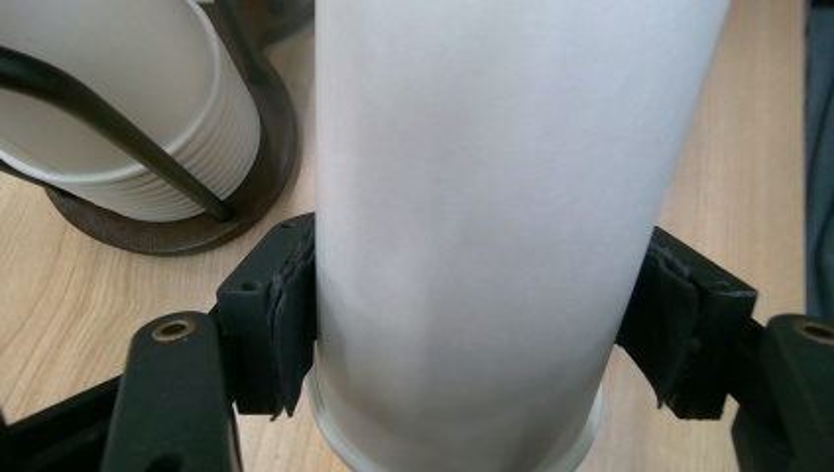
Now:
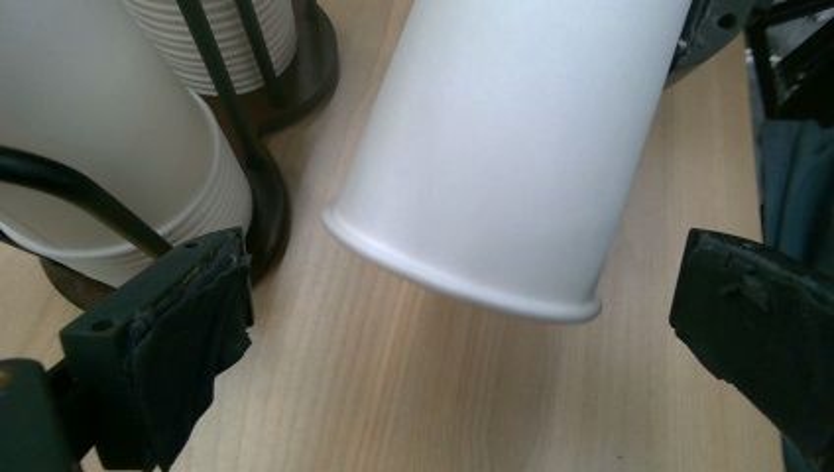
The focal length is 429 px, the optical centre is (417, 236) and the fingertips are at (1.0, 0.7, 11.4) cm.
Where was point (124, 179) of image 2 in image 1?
[122, 92]
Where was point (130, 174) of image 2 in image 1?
[128, 85]
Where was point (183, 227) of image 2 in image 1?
[191, 145]
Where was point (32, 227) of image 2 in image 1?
[31, 149]
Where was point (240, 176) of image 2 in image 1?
[245, 91]
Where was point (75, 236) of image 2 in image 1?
[78, 159]
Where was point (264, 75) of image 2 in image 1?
out of view
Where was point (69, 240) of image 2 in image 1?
[72, 163]
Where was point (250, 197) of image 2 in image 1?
[257, 116]
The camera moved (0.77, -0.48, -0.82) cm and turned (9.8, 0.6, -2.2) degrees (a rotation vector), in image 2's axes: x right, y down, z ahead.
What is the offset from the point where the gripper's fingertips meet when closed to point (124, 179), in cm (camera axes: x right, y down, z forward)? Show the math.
Same point in image 1: (122, 92)
Lens distortion: small, but there's too little parallax to triangulate reliably
Depth ≈ 12.0 cm
Right of the camera = (x - centre x) * depth / focal length = (124 - 417) * 12.0 / 429 = -8.2 cm
Down from the camera = (y - centre y) * depth / focal length = (179 - 236) * 12.0 / 429 = -1.6 cm
From the fingertips = (right, down, depth) - fingertips = (-8.2, -1.6, 12.0) - (1.0, 0.7, 11.4) = (-9.2, -2.3, 0.6) cm
If I closed now, would that point be between the fingertips? no
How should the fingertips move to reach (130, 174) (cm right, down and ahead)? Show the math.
Same point in image 1: (128, 85)
Lens distortion: small
Without the rotation = (128, 85) rotated by (-9.8, -0.6, 2.2) degrees = (139, 152)
Parallax in y = 152 - 174 = -22 px
Pixels from centre = 152 - 236 = -84 px
Depth = (focal length * move down - pixels from centre * move ahead) / parallax = (429 * (-0.48) - (-84) * (-0.82)) / (-22) = (-205.92 - 68.88) / (-22) = -274.8 / (-22) = 12.5 cm
Right of the camera = (x - centre x) * depth / focal length = (130 - 417) * 12.5 / 429 = -8.4 cm
Down from the camera = (y - centre y) * depth / focal length = (174 - 236) * 12.5 / 429 = -1.8 cm
From the fingertips = (right, down, depth) - fingertips = (-8.4, -1.8, 12.5) - (1.0, 0.7, 11.4) = (-9.4, -2.5, 1.1) cm
If I closed now, would that point be between the fingertips? no
